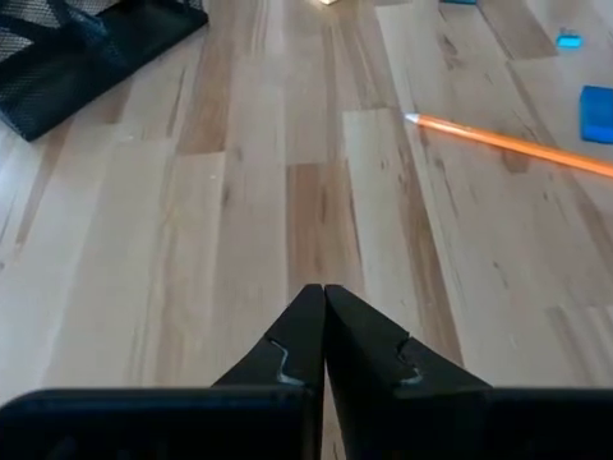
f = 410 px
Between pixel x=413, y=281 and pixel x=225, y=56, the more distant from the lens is pixel x=225, y=56.
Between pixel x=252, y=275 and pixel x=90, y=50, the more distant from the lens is pixel x=90, y=50.
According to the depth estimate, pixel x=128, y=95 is 357 millimeters from the camera.
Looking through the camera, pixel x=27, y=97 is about 341 millimeters away.
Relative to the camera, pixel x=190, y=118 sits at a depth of 332 millimeters.
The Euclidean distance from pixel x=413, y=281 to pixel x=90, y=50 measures 339 millimeters.
